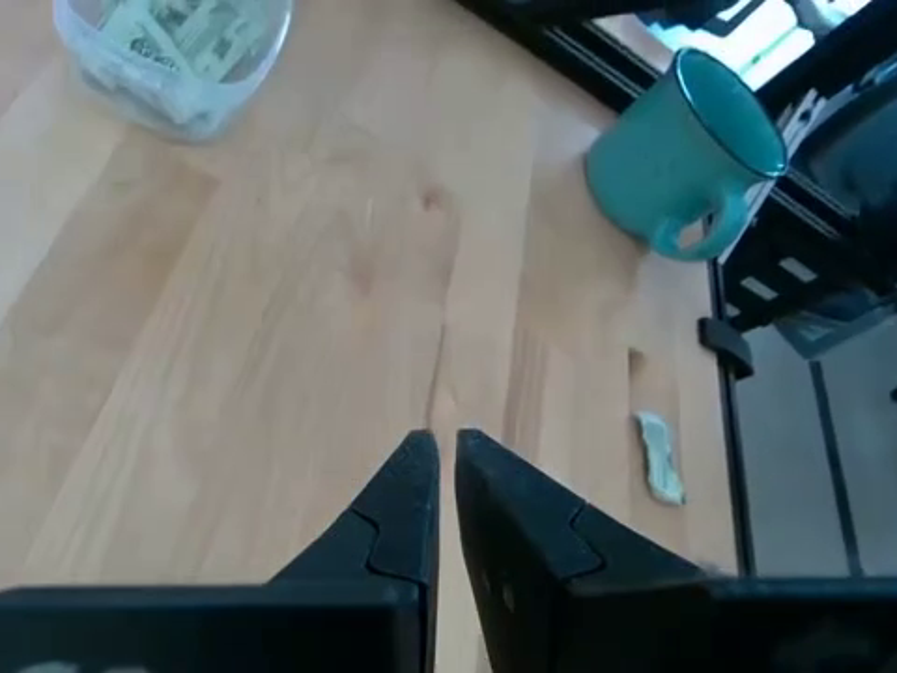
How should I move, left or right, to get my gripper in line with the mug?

My answer: right.

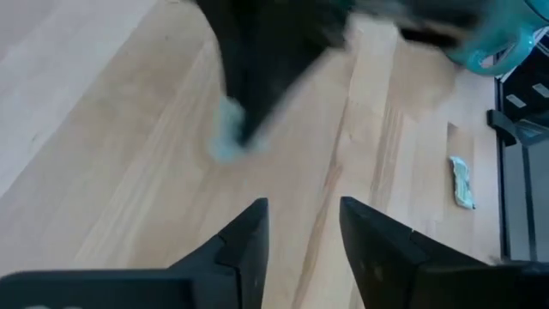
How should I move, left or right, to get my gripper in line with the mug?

My answer: right.

